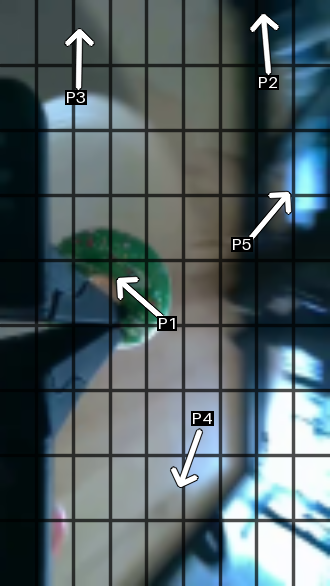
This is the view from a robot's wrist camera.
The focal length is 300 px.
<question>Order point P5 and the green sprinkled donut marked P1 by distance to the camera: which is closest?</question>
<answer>the green sprinkled donut marked P1</answer>
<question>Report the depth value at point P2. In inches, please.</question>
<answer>15.3 inches</answer>
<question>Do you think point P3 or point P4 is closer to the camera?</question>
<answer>point P3</answer>
